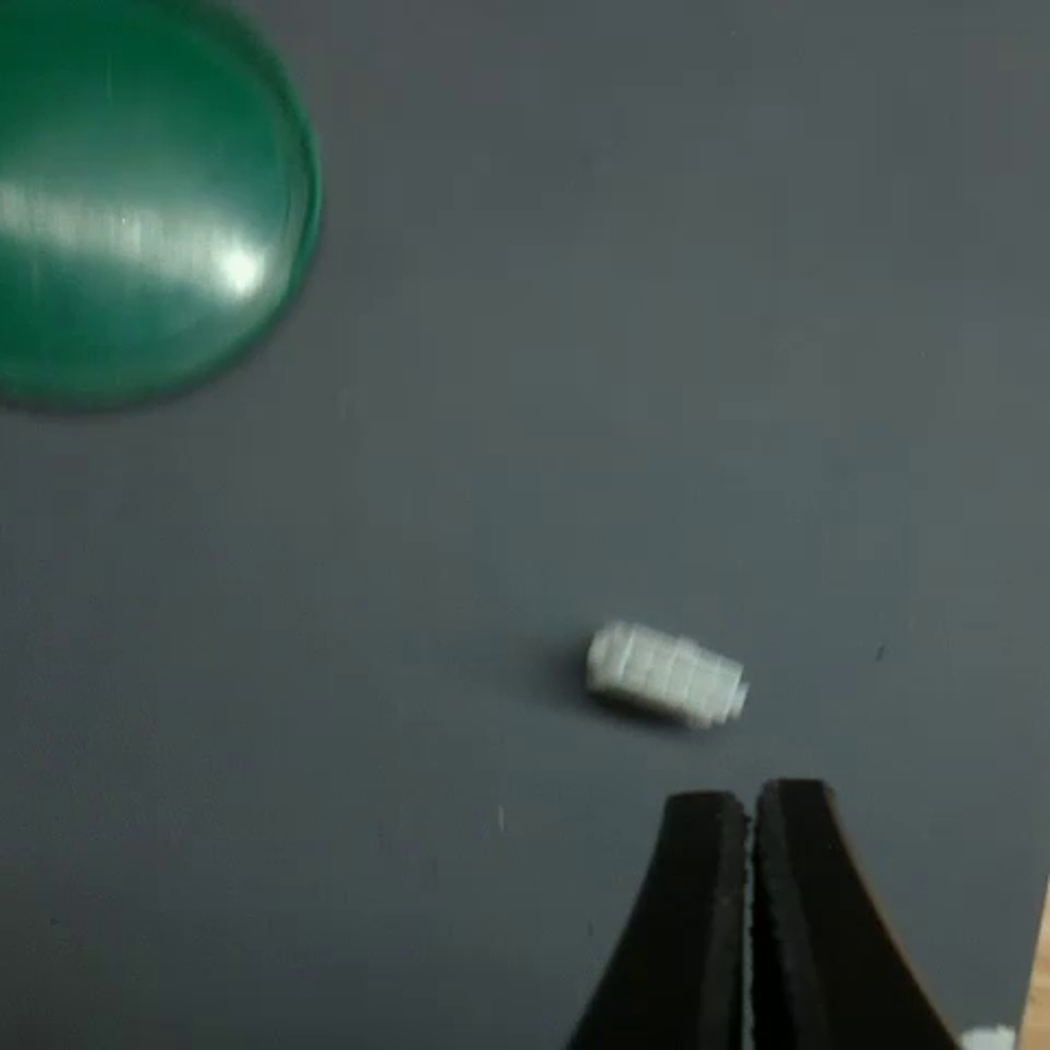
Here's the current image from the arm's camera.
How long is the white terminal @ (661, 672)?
1.2 inches.
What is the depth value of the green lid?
9.8 inches.
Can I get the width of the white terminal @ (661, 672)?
0.6 inches.
